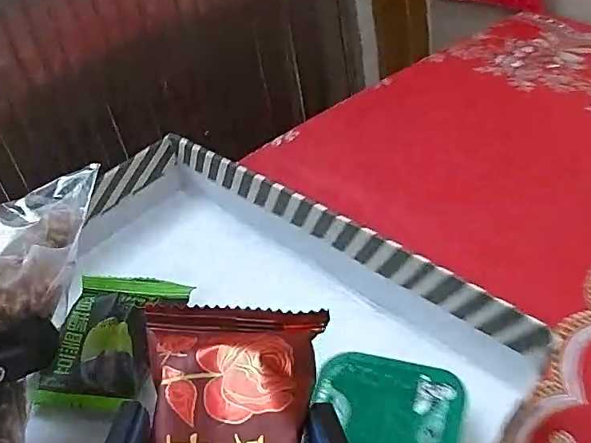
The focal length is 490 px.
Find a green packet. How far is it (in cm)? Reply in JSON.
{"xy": [101, 361], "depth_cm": 19.5}
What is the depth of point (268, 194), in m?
0.224
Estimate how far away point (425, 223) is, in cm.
23.4
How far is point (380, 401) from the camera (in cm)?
15.5
